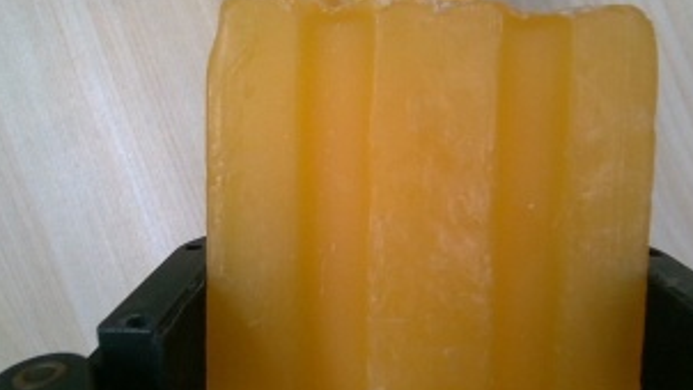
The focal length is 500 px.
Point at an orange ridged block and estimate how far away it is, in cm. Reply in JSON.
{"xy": [430, 134], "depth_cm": 6.9}
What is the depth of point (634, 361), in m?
0.075
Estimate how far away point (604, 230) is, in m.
0.072
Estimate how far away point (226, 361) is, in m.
0.074
